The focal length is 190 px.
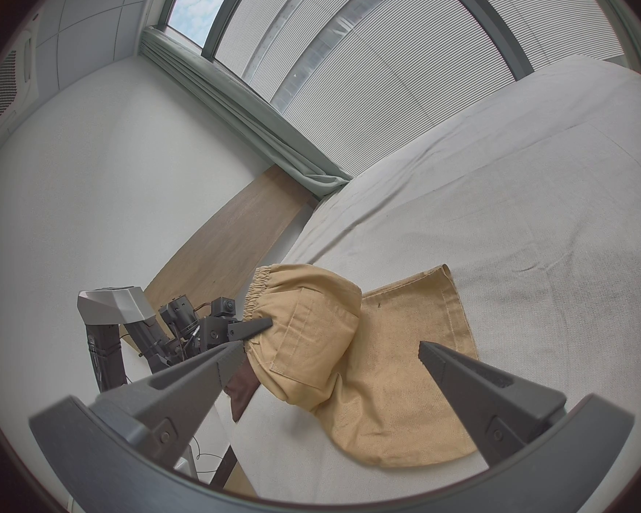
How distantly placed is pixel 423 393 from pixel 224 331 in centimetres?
26.3

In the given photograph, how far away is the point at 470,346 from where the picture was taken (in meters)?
0.171

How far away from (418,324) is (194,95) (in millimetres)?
2058

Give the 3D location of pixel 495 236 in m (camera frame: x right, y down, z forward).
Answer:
(0.269, -0.029, 0.222)

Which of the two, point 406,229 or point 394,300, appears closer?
point 394,300

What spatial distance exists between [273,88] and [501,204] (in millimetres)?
1447

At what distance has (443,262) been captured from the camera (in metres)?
0.280

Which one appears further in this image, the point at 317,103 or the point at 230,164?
the point at 230,164

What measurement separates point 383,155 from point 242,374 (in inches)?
51.33

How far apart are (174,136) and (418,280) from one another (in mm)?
1621

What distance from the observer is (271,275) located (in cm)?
27.8

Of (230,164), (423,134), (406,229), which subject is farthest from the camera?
(230,164)

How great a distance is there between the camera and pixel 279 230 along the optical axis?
1.233 m

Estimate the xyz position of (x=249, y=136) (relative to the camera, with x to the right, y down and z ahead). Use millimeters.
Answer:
(-513, -847, 1166)

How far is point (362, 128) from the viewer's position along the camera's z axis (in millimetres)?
1002

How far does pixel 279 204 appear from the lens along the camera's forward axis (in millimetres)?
1286

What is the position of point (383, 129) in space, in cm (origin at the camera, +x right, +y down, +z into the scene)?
(37.0, -75.6, 95.7)

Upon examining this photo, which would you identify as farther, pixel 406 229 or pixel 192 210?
pixel 192 210

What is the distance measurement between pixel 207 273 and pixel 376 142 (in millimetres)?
1237

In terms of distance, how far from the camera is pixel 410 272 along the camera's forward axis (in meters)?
0.328

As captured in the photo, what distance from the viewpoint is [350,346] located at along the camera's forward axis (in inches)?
11.76

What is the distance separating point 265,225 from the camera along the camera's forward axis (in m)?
1.183

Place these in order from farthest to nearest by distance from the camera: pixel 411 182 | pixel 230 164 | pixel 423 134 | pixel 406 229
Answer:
pixel 230 164, pixel 423 134, pixel 411 182, pixel 406 229
